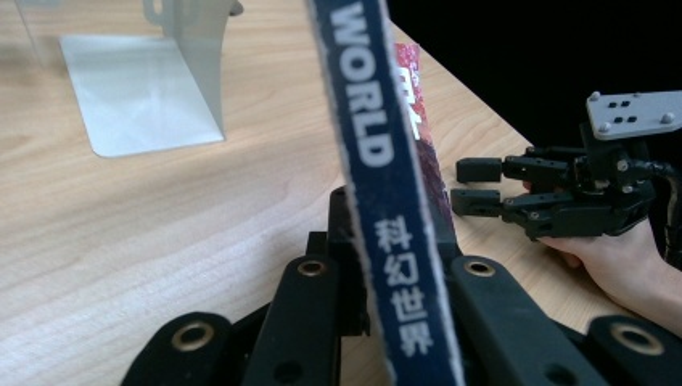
lens-to-point x=50, y=98 distance ... 9.3 inches
lens-to-point x=142, y=253 distance ... 7.7 inches
lens-to-point x=538, y=246 distance ... 12.4 inches
lens-to-point x=169, y=307 distance ... 7.2 inches
lens-to-point x=288, y=203 distance ... 9.8 inches
lens-to-point x=61, y=254 distance ... 7.1 inches
